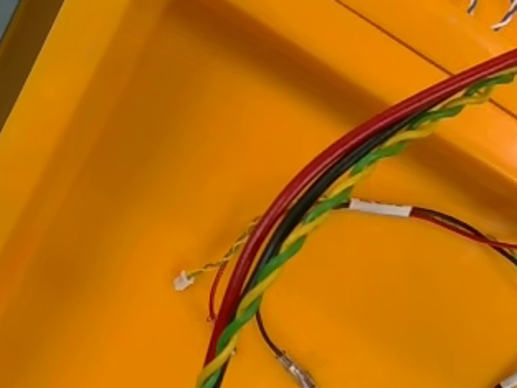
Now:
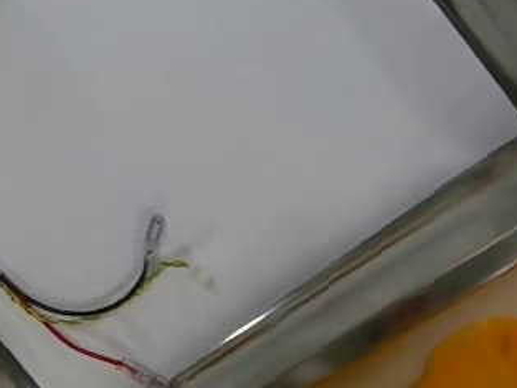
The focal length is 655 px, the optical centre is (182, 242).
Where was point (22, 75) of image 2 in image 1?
out of view
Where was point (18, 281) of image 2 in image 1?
out of view
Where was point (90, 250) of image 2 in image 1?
out of view
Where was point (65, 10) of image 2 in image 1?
out of view
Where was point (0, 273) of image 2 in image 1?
out of view
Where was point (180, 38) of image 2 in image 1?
out of view
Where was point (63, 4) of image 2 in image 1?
out of view
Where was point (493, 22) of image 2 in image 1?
out of view
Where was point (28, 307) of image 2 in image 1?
out of view
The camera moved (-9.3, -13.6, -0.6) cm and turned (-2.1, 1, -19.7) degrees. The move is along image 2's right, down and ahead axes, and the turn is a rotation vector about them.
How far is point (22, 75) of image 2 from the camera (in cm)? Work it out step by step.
Same point in image 1: out of view, so can't triangulate
Depth ≈ 23.9 cm
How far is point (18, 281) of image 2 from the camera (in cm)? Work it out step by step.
Same point in image 1: out of view, so can't triangulate
Depth ≈ 26.7 cm
